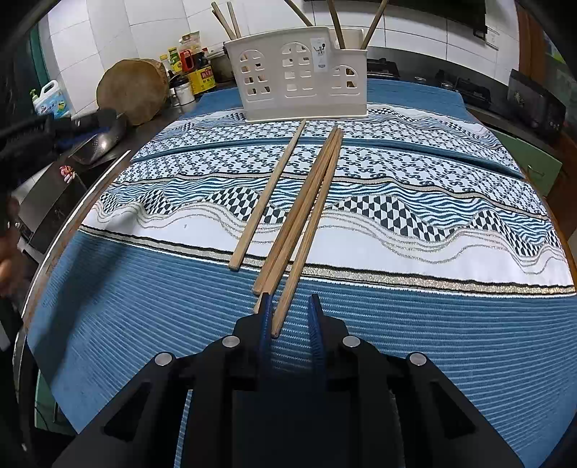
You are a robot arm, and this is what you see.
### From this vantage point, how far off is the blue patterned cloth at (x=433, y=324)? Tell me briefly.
Close to 10.8 cm.

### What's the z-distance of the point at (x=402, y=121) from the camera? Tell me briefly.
Estimated at 25.4 cm.

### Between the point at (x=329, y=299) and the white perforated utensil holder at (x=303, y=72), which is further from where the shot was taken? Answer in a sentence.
The white perforated utensil holder at (x=303, y=72) is farther.

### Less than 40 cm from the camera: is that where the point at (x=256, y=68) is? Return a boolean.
True

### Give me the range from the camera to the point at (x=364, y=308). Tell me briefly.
Depth: 12.4 cm.

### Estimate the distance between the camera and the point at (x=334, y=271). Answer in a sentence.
I'd estimate 14.2 cm.

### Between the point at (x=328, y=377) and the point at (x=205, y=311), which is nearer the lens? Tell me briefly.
The point at (x=328, y=377), I think.

